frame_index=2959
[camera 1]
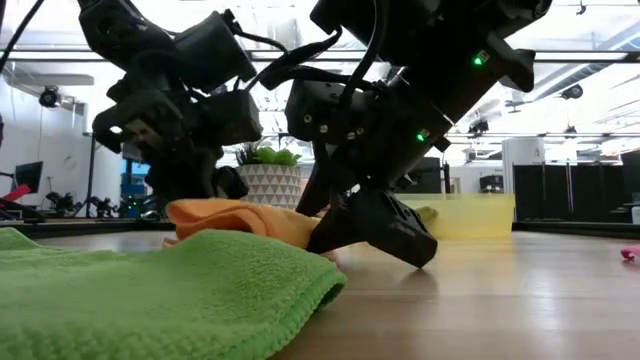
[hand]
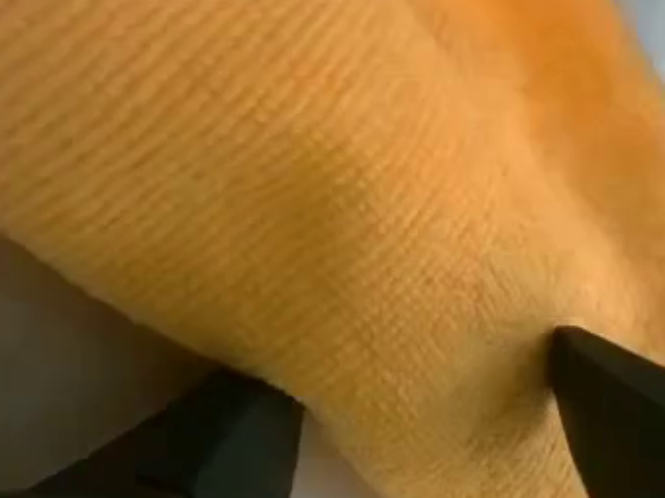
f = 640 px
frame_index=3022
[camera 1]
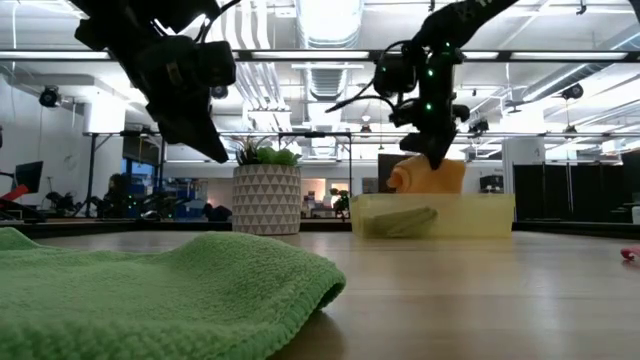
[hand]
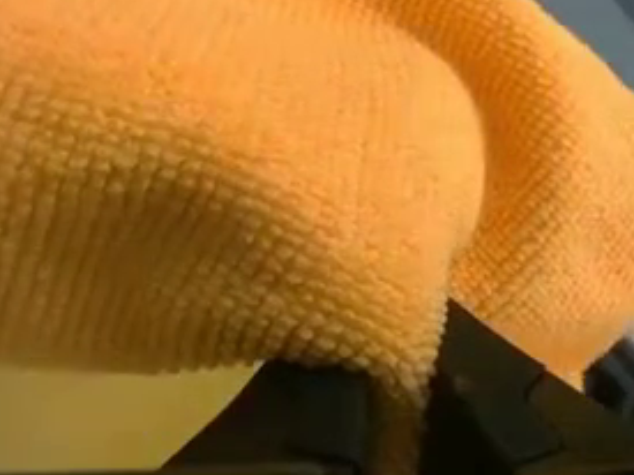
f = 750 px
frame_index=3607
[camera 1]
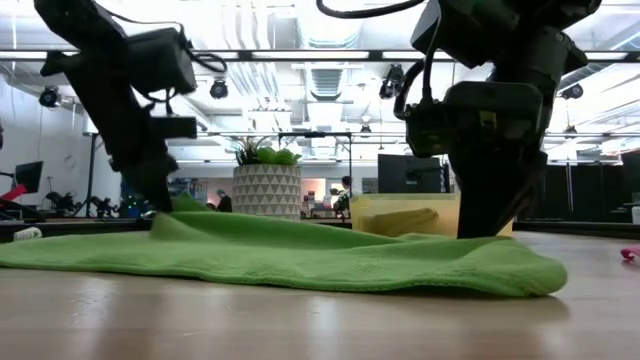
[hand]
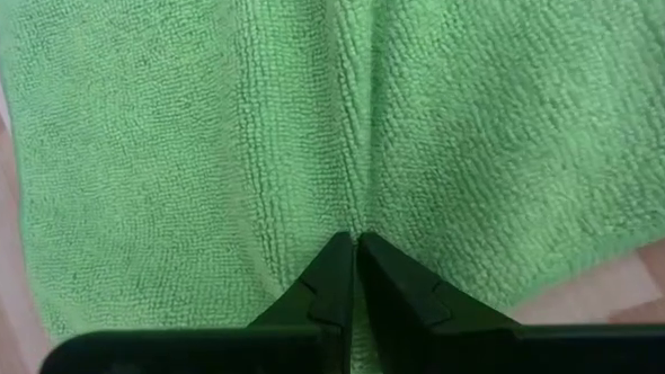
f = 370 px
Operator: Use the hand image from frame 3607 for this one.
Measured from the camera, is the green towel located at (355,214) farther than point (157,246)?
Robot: No
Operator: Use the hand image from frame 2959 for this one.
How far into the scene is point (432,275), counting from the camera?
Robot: ~9.1 cm
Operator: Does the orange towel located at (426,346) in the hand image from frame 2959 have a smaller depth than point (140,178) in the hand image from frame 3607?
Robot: Yes
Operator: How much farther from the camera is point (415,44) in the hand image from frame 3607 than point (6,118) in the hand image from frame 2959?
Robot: 2.3 cm
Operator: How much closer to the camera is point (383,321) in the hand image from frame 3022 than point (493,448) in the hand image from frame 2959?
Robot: 2.2 cm
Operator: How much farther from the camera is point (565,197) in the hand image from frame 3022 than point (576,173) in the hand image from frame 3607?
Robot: 2.9 cm
